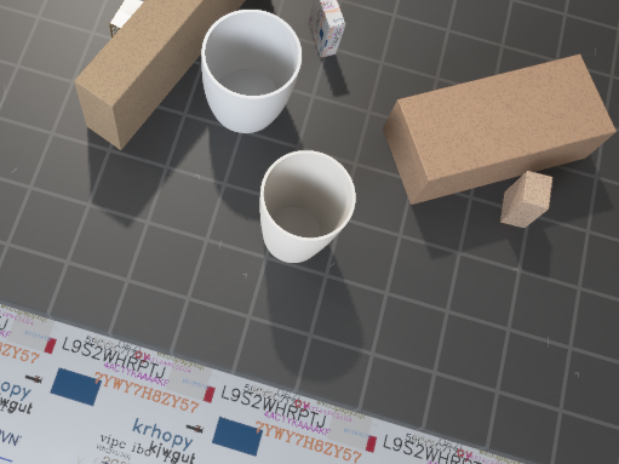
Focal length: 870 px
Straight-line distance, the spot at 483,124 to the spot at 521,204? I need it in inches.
2.9
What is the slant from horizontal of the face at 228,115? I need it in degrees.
84
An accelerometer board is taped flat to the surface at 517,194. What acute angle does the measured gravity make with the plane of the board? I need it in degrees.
0
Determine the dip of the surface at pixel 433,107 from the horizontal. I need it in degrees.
0
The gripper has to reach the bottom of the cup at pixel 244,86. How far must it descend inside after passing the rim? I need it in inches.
3.5
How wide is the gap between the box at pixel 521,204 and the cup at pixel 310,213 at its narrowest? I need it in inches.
6.1
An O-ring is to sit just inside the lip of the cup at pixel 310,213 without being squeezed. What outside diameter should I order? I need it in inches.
2.7
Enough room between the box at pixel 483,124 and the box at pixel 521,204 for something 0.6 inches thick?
nope
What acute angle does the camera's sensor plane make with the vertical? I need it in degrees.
72
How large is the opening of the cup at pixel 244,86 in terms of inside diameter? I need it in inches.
3.1
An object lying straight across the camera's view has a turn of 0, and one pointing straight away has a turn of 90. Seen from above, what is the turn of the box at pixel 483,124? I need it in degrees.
18
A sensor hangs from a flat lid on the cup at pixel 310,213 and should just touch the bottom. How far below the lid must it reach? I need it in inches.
4.1
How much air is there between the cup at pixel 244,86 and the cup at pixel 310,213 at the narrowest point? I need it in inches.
2.2
